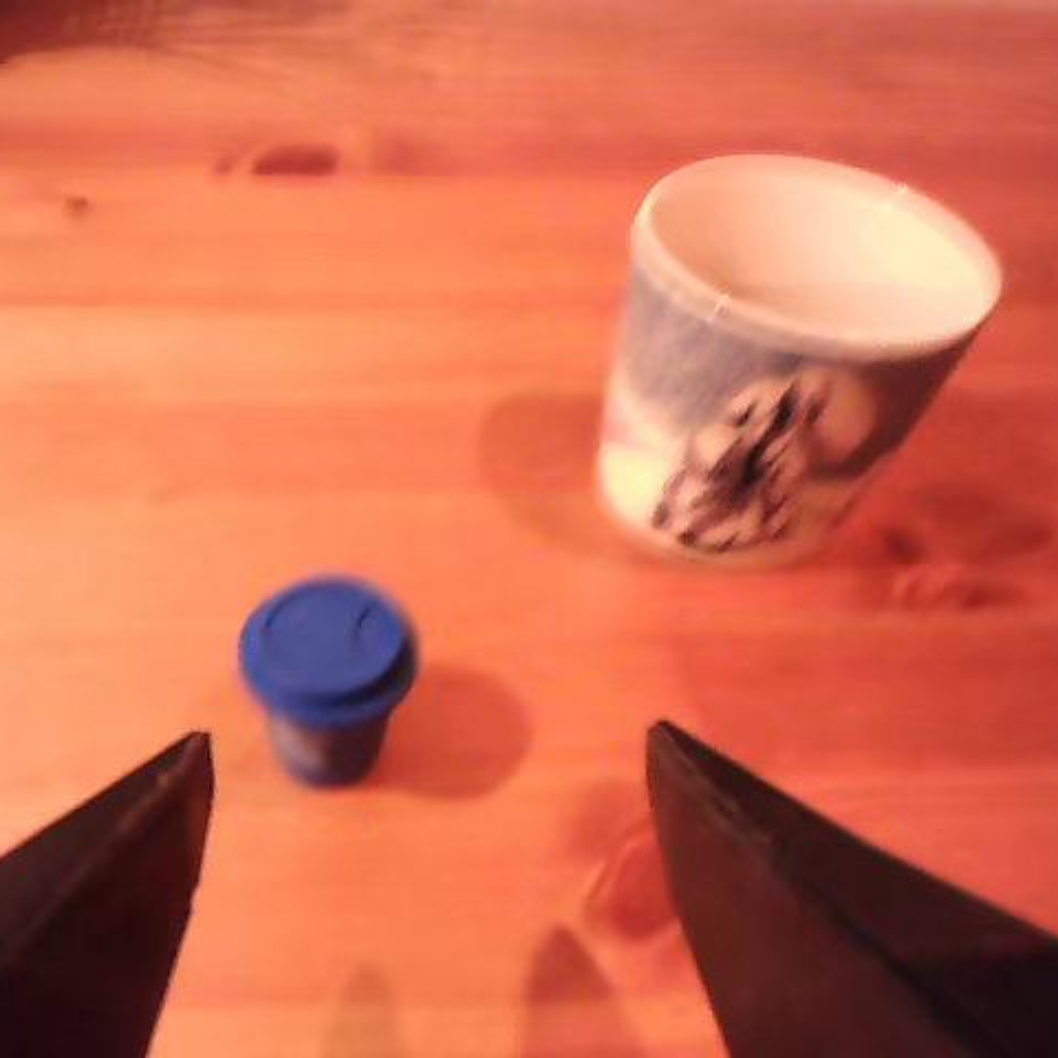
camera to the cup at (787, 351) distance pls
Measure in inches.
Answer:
8.6 in.
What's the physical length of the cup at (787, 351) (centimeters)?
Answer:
10.6 cm.
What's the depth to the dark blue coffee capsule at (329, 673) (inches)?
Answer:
6.9 in.
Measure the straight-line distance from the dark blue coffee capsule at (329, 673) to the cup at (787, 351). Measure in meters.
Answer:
0.124 m.
